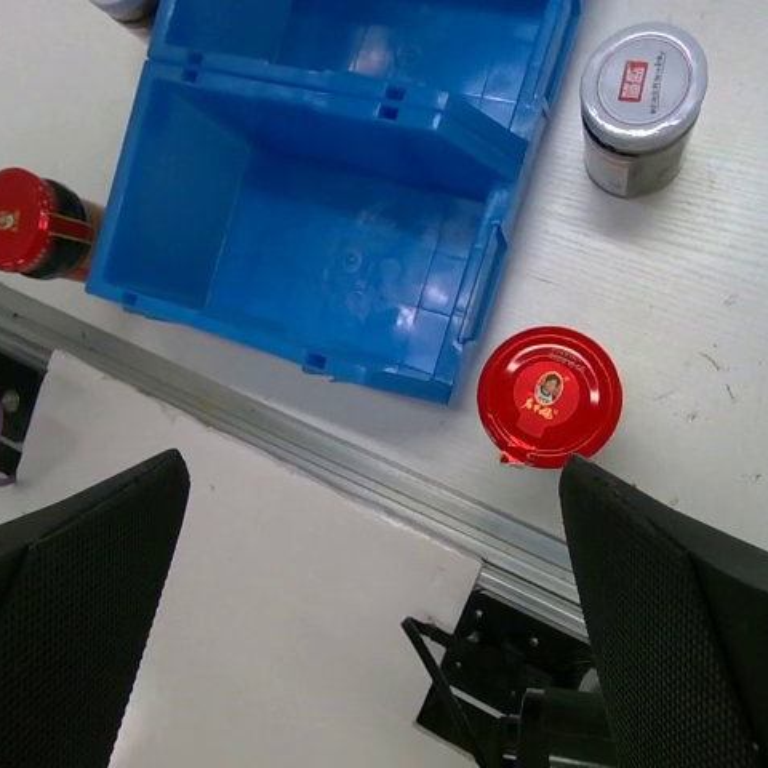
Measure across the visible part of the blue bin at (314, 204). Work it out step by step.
Physical size ≈ 24.4 cm
Edge pixels: (136, 99), (516, 207)
Apparent size = √((516 − 136)² + (207 − 99)²) = 395 px
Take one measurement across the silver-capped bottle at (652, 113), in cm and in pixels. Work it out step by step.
Physical size ≈ 5.9 cm
Edge pixels: (581, 89), (693, 127)
Apparent size = √((693 − 581)² + (127 − 89)²) = 118 px
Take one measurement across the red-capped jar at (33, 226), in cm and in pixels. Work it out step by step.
Physical size ≈ 6.0 cm
Edge pixels: (22, 272), (46, 179)
Apparent size = √((46 − 22)² + (272 − 179)²) = 96 px
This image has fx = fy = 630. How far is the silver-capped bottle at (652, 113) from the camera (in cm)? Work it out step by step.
Depth = focal length × physical size ÷ apparent size = 630 × 5.9 ÷ 118 = 31.5 cm
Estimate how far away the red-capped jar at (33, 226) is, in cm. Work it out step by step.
Depth = focal length × physical size ÷ apparent size = 630 × 6.0 ÷ 96 = 39.4 cm
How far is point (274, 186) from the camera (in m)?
0.481
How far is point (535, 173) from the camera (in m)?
0.423
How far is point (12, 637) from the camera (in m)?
0.083
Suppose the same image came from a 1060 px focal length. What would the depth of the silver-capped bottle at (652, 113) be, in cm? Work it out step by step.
Depth = focal length × physical size ÷ apparent size = 1060 × 5.9 ÷ 118 = 53.0 cm
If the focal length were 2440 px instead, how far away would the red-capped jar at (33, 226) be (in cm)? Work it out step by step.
Depth = focal length × physical size ÷ apparent size = 2440 × 6.0 ÷ 96 = 152.5 cm
